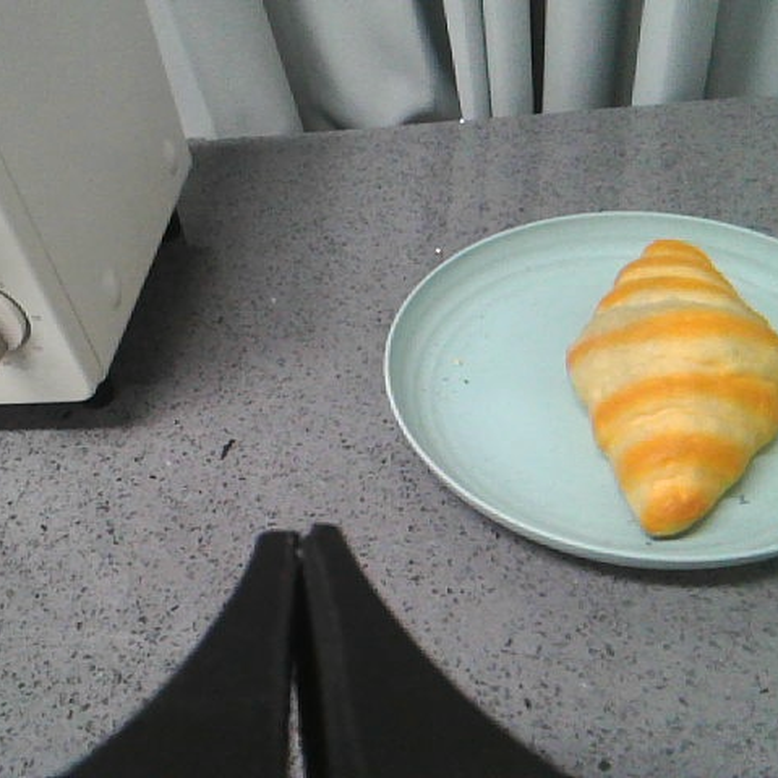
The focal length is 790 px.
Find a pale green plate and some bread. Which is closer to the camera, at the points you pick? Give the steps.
Pale green plate: pixel (485, 404), depth ~ 34.6 cm
Bread: pixel (686, 380), depth ~ 28.5 cm
Compare the depths: 28.5 < 34.6
Closer to the camera: bread
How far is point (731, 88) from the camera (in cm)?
52.8
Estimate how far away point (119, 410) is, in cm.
38.8
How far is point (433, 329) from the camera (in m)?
0.376
